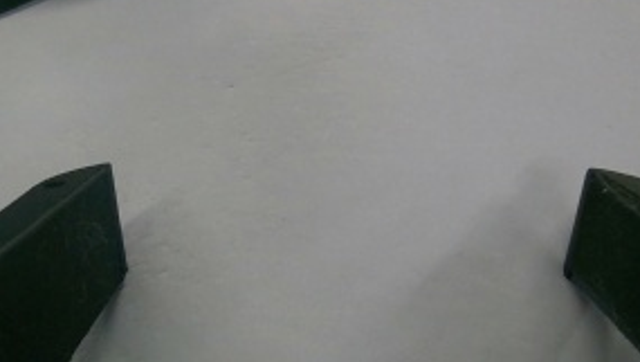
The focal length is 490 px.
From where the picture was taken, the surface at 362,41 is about 12.8 centimetres away.
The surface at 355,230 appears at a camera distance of 10.4 centimetres.
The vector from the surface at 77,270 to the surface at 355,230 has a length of 5.4 centimetres.
